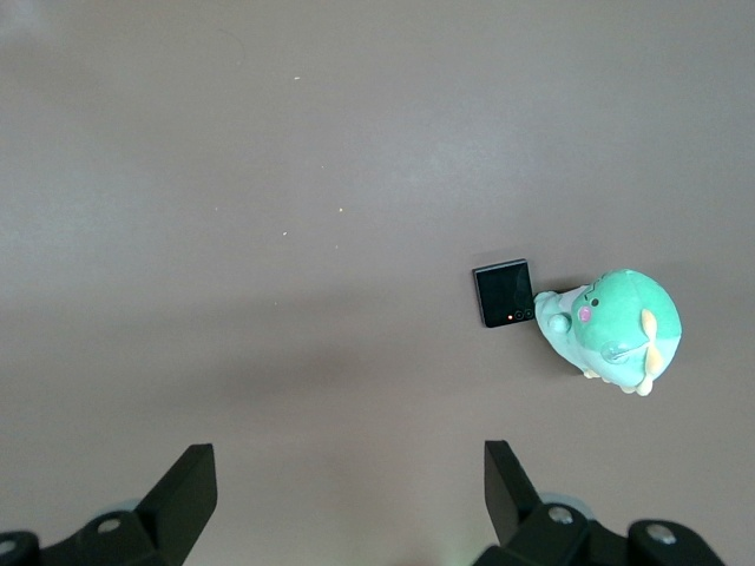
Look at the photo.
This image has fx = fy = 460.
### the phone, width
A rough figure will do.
7cm

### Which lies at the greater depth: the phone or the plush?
the phone

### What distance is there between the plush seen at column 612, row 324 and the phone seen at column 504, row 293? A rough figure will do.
18cm

